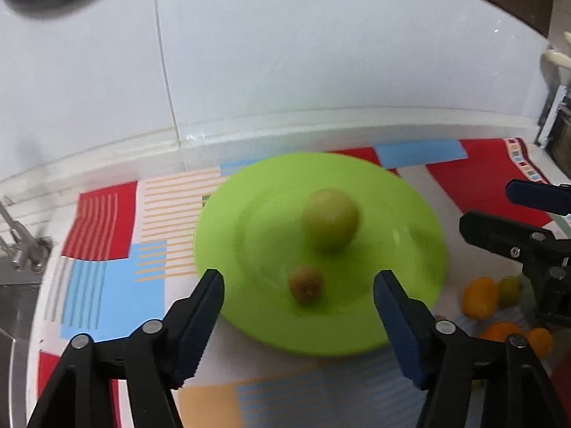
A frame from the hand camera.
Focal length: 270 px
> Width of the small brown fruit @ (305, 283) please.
Approx. 0.9 inches
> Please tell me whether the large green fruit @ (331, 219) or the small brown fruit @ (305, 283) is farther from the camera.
The large green fruit
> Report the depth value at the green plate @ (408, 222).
Approx. 9.4 inches
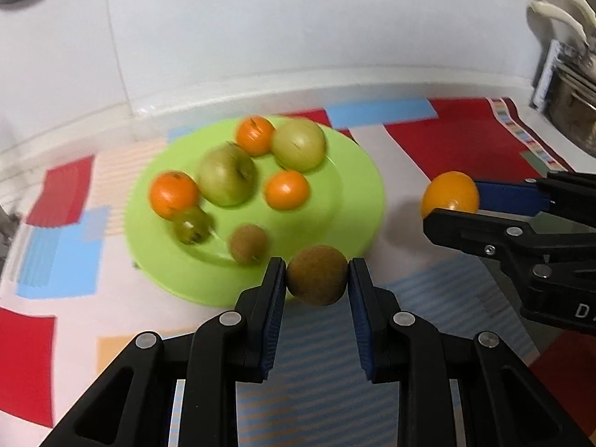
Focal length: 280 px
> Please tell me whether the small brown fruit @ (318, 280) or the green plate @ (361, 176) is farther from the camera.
The green plate
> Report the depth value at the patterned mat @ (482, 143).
Approx. 12.6 inches
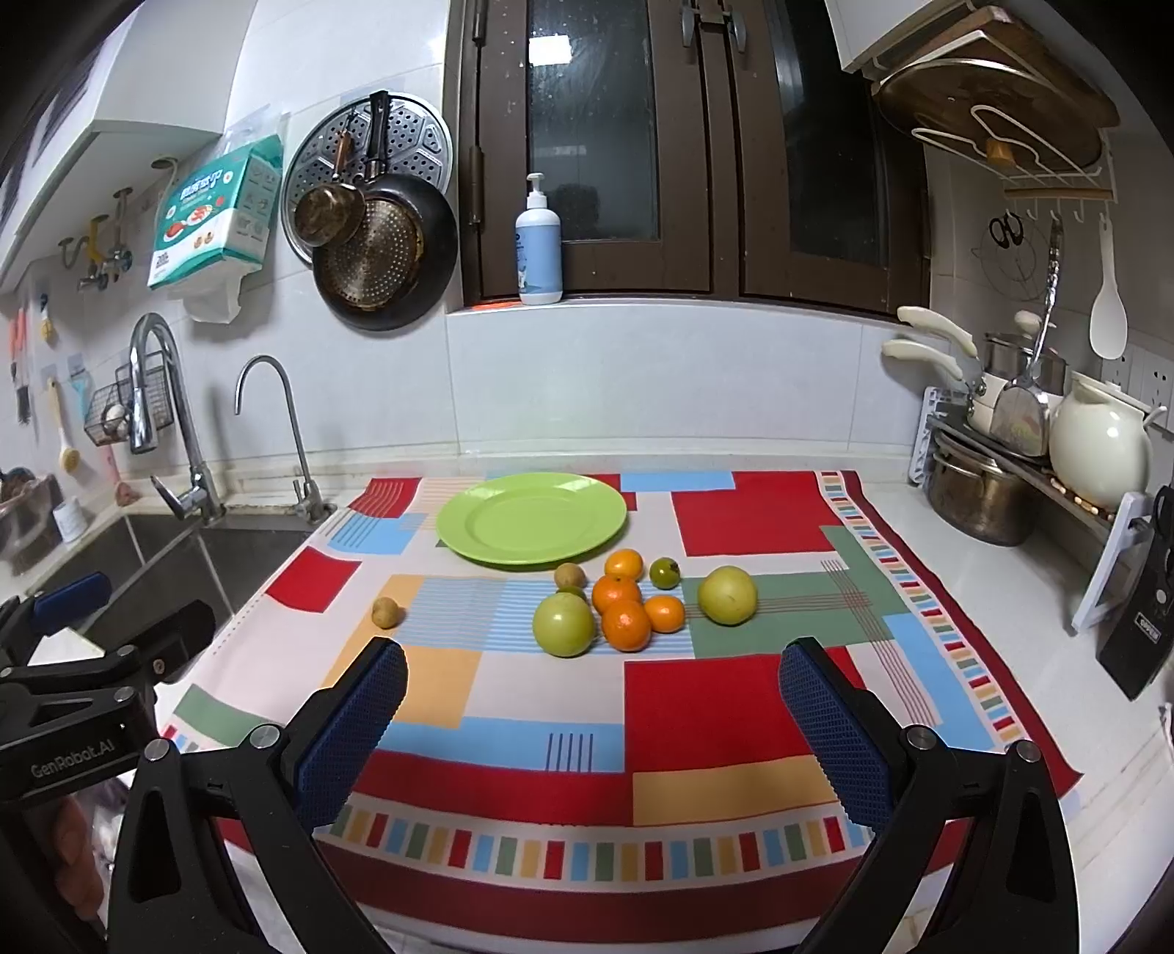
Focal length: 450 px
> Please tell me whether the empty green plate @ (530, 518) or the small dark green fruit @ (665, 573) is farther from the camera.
The empty green plate
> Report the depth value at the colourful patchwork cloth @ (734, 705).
Approx. 11.2 inches
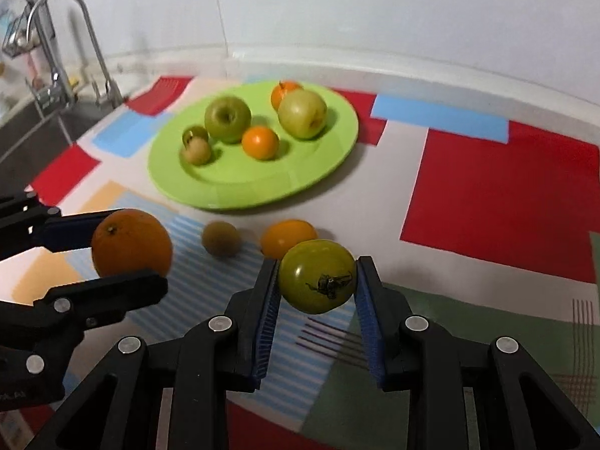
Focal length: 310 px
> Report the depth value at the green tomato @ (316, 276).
Approx. 4.0 inches
